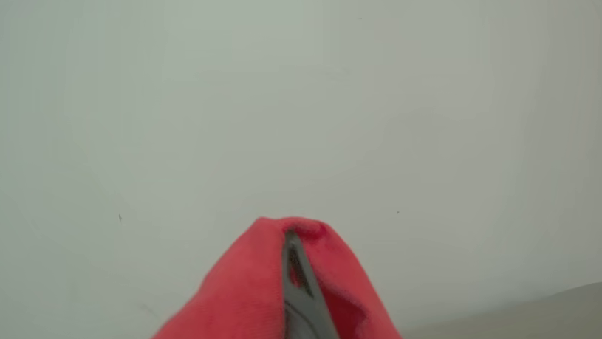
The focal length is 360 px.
What's the range from the camera to the surface at (70, 221) (millimetres)? Just the number. -> 558
Give me the range from the camera to the surface at (80, 242). [millimetres] Just the number. -> 562
From the camera's point of view, is the surface at (391, 12) more than 2000 mm away? -> no
What's the distance from my viewpoint to the surface at (374, 244) (millimetres)? Just the number. -> 765
